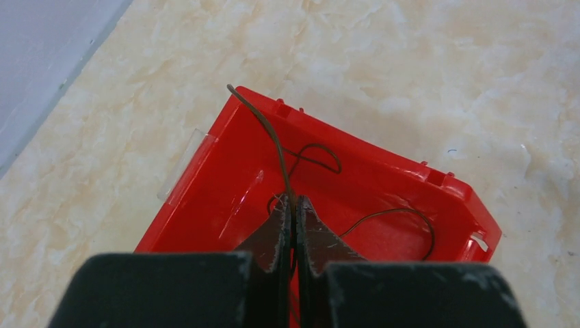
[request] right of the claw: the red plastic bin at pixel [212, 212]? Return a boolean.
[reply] False
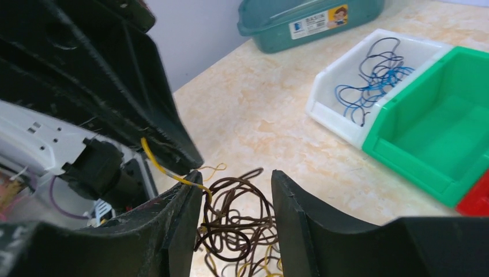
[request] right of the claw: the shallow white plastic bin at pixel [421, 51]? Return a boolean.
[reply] True
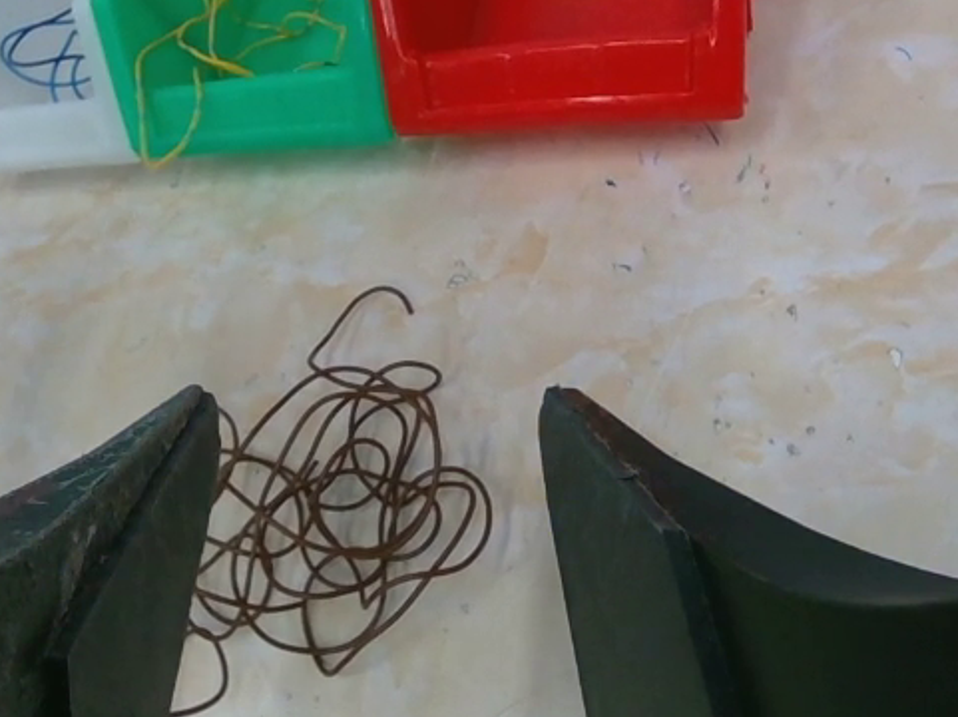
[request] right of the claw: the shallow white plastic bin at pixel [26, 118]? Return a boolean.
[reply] False
